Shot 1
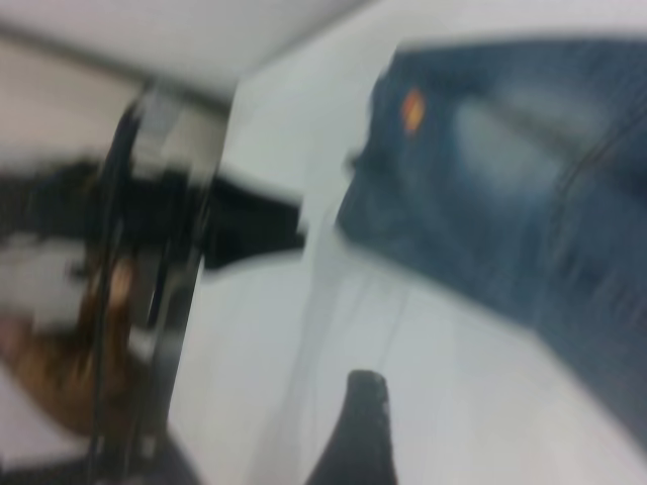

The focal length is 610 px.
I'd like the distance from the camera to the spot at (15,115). 102.2 cm
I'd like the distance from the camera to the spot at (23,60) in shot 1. 100.6 cm
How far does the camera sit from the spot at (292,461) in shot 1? 61.2 cm
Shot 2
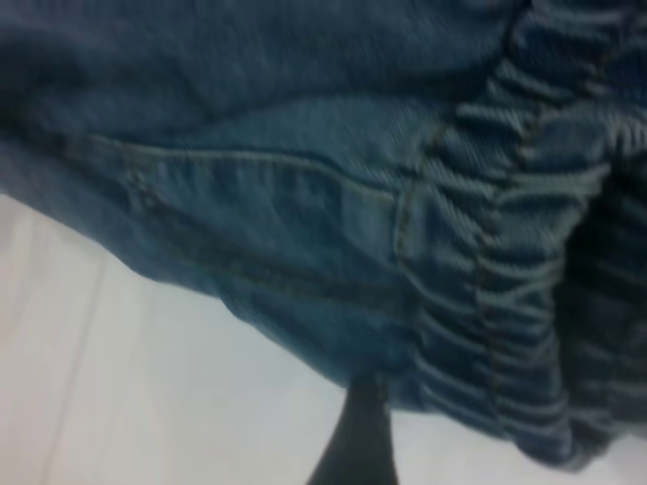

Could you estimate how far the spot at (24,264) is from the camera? 38.8 cm
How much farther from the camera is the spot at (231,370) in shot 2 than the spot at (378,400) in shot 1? 17.5 cm
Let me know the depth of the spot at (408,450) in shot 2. 22.5 cm
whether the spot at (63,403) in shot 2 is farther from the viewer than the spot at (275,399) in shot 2 Yes
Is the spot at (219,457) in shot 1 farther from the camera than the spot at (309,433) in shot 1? Yes
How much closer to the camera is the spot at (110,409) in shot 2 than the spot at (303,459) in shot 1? 24.6 cm
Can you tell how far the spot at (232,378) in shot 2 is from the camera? 28.3 cm
